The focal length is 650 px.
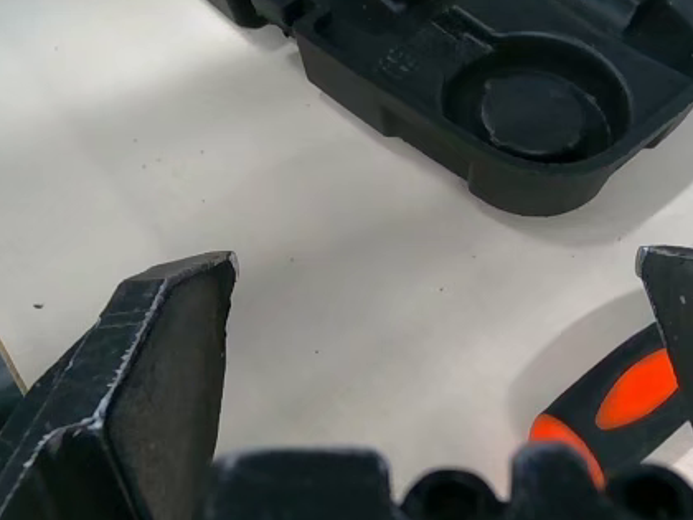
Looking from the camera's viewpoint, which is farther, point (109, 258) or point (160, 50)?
point (160, 50)

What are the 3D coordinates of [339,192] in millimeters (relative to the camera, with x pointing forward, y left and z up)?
(197, 2, 20)

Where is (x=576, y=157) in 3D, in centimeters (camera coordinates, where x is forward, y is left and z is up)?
(18.9, -6.8, 3.0)

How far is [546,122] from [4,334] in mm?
161

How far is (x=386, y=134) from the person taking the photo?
20.6cm

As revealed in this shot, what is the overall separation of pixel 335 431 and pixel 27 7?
7.67 inches

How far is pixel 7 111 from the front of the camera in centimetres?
21.9

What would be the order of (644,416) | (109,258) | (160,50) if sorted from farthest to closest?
(160,50), (109,258), (644,416)

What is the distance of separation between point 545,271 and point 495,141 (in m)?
0.040

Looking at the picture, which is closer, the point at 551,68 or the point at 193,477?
the point at 193,477

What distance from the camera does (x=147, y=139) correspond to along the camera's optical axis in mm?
210

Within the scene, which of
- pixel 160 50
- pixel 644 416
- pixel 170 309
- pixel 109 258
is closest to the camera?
pixel 170 309

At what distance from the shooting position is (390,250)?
0.186 meters

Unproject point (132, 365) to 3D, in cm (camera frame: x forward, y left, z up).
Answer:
(6.5, 2.1, -1.0)

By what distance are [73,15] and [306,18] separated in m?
0.091

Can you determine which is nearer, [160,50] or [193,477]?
[193,477]

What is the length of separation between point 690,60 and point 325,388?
16.3 centimetres

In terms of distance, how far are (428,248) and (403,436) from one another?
55 millimetres

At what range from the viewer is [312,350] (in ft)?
0.560

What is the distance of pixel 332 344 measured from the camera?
171 millimetres

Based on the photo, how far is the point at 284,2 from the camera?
0.704ft

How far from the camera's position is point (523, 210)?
18.9 cm

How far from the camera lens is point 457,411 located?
0.529ft
